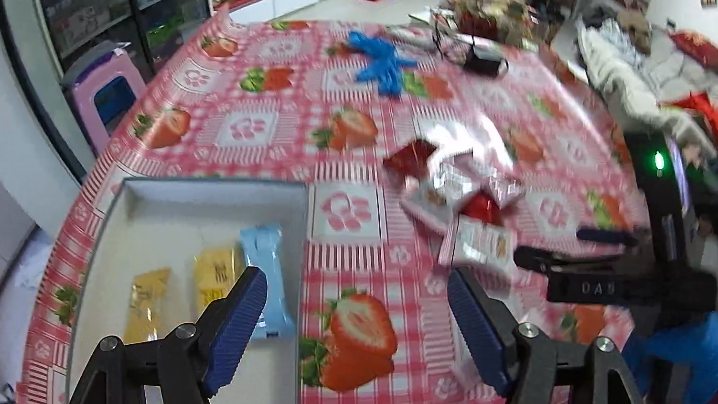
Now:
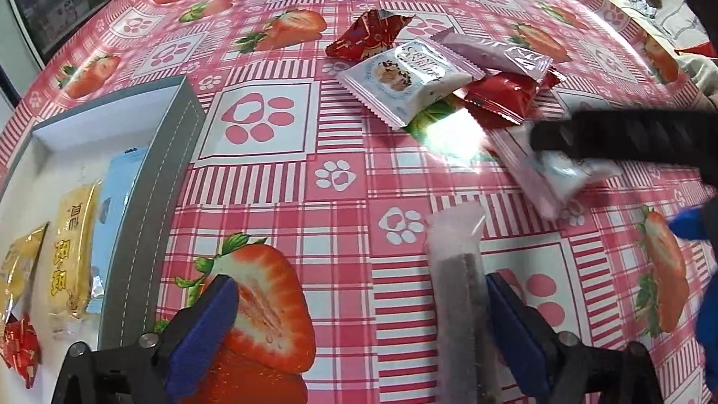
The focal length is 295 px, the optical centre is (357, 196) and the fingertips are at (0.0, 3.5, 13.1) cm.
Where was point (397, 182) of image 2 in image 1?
[431, 260]
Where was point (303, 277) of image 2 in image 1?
[388, 310]
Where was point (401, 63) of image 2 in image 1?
[440, 190]
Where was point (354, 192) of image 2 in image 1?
[410, 266]
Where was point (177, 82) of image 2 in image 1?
[296, 187]
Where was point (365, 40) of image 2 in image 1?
[413, 162]
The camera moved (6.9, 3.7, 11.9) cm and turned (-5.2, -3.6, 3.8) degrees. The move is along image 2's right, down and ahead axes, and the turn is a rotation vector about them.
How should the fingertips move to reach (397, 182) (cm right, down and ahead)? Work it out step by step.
In image 1: (431, 260)
Lens distortion: too large to triangulate
Depth ≈ 14.1 cm
Right of the camera = (x − centre x) × depth / focal length = (397 − 357) × 14.1 / 295 = 1.9 cm
Down from the camera = (y − centre y) × depth / focal length = (182 − 196) × 14.1 / 295 = -0.7 cm
Offset = (right, down, depth) − fingertips = (1.9, -0.7, 14.1) − (0.0, 3.5, 13.1) = (1.9, -4.2, 1.0) cm
Between the fingers? no
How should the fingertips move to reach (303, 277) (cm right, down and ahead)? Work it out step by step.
In image 1: (388, 310)
Lens distortion: too large to triangulate
Depth ≈ 11.7 cm
Right of the camera = (x − centre x) × depth / focal length = (303 − 357) × 11.7 / 295 = -2.1 cm
Down from the camera = (y − centre y) × depth / focal length = (277 − 196) × 11.7 / 295 = 3.2 cm
Offset = (right, down, depth) − fingertips = (-2.1, 3.2, 11.7) − (0.0, 3.5, 13.1) = (-2.1, -0.3, -1.4) cm
Between the fingers? maybe
